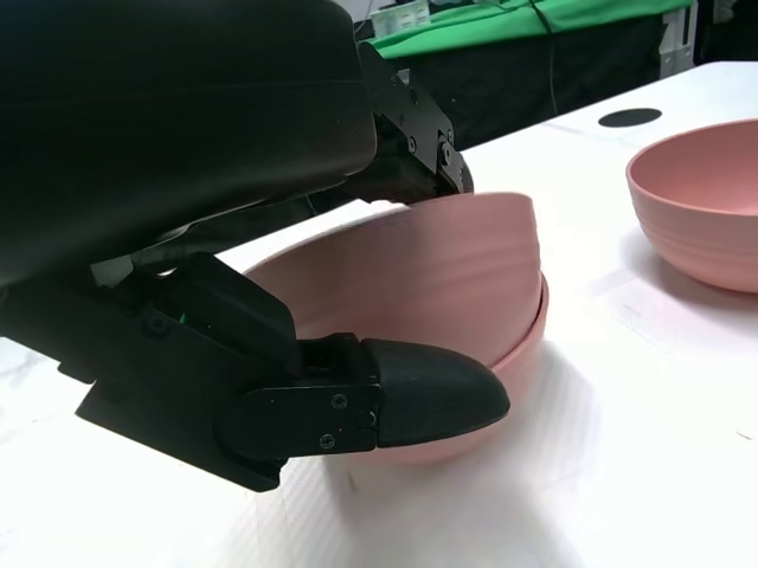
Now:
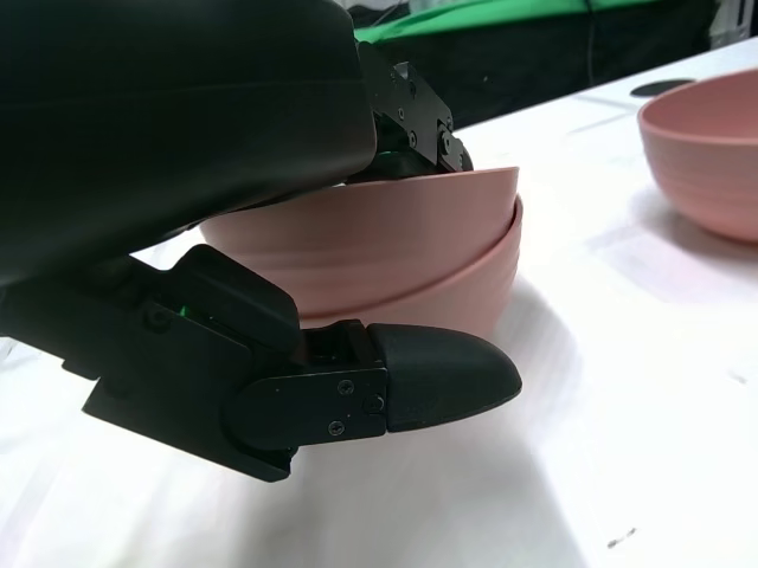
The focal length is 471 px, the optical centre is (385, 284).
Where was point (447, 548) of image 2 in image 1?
out of view
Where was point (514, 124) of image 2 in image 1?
[492, 154]
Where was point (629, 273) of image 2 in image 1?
[628, 321]
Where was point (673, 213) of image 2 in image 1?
[658, 257]
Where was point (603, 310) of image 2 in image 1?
[611, 361]
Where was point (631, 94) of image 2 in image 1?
[599, 123]
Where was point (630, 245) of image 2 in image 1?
[625, 290]
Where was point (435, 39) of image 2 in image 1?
[404, 63]
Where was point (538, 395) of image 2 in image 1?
[565, 452]
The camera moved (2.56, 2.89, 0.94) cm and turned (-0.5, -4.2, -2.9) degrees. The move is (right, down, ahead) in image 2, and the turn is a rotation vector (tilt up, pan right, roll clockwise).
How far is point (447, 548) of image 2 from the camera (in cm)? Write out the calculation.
Same point in image 1: out of view, so can't triangulate
Estimated depth: about 13.1 cm
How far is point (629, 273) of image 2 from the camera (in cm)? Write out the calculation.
Same point in image 1: (628, 321)
Lens distortion: small
With the camera's turn undone = (628, 321) rotated by (0.5, 4.2, 2.9) degrees = (671, 332)
Parallax in y = 332 - 273 = 59 px
Pixels from centre = 332 - 284 = 48 px
Depth = (focal length * move down - pixels from centre * move ahead) / parallax = (471 * 2.89 - 48 * 0.94) / 59 = (1361.19 - 45.12) / 59 = 1316.07 / 59 = 22.3 cm
